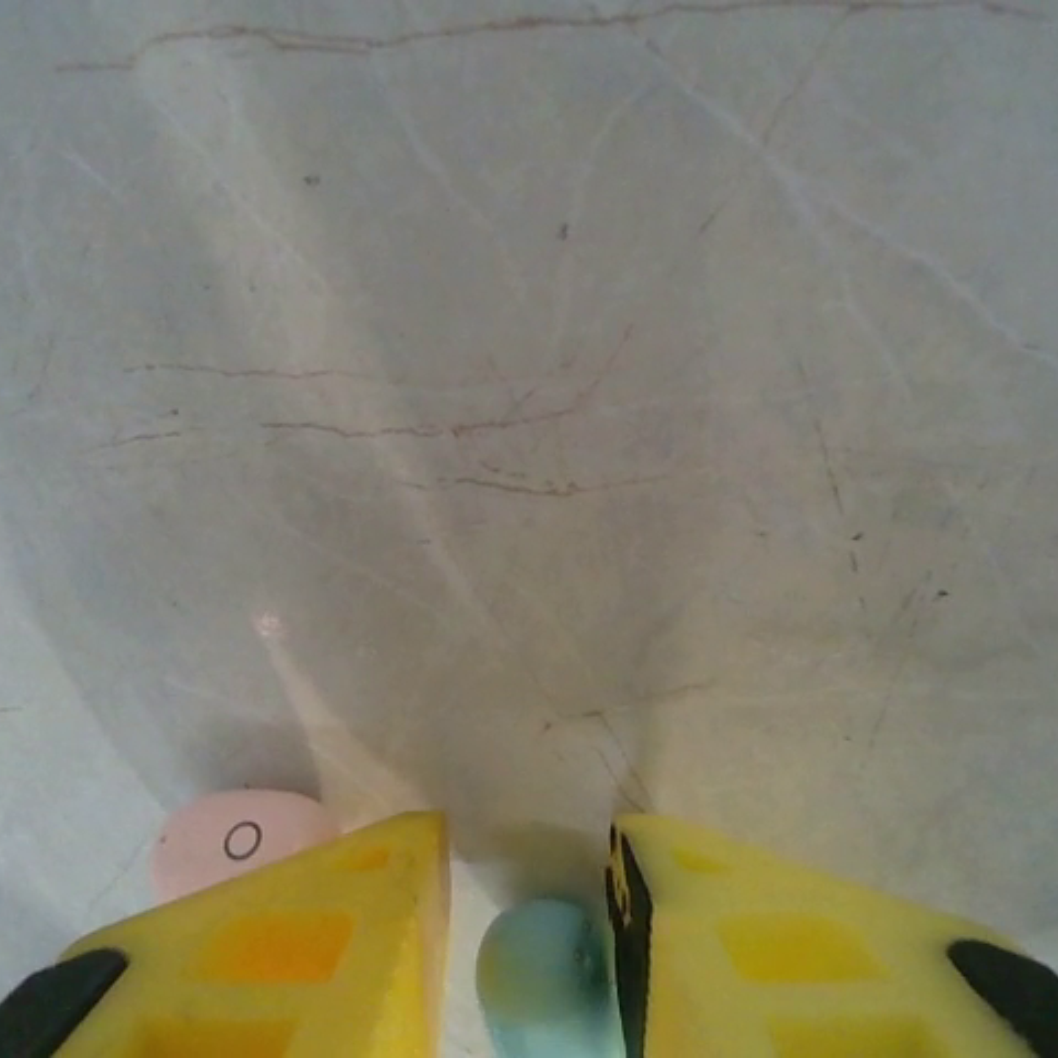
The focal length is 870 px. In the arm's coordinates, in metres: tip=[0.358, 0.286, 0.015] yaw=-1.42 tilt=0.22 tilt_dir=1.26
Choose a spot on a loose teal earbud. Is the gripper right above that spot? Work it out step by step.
Loose teal earbud: at (543, 981)
Spot straight below the gripper: (535, 848)
Gap right in the image ~ 0.003 m
Gap up in the image ~ -0.009 m
Image right, in the arm's axes = (cos(yaw), sin(yaw)) = (cos(-1.42), sin(-1.42)) = (0.150, -0.989)
Image up, in the arm's axes = (-sin(yaw), cos(yaw)) = (0.989, 0.150)
Move = gap right * image right + gap up * image up = 0.003 * (0.150, -0.989) + (-0.009) * (0.989, 0.150) = (-0.008, -0.004) m
New position = tip + move = (0.358, 0.286) + (-0.008, -0.004) = (0.350, 0.282) m
Distance to move = sqrt((-0.008)**2 + (-0.004)**2) = 0.009 m
Lined up (within 0.02 m)? 0.009 < 0.02, so yes
